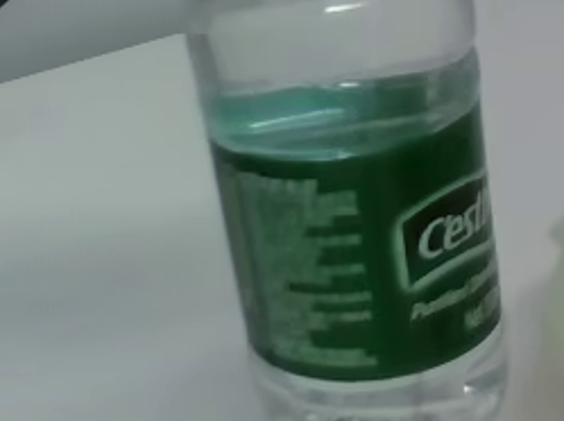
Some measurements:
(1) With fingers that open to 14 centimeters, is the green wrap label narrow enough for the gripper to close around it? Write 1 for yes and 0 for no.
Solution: 1
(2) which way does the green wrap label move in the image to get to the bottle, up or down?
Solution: Up
